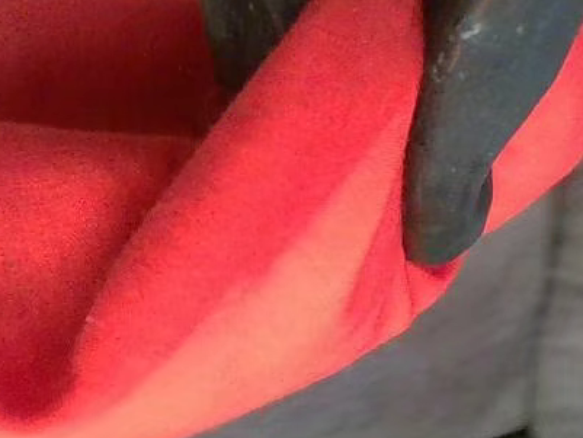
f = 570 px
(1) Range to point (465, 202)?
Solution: 2.8 inches
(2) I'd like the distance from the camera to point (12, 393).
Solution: 2.4 inches
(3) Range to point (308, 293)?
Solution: 2.4 inches
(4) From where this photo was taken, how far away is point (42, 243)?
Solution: 2.6 inches
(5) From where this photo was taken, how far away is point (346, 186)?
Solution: 2.2 inches
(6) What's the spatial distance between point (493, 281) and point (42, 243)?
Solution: 17.8 inches
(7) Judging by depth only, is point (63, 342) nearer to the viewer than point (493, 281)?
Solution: yes
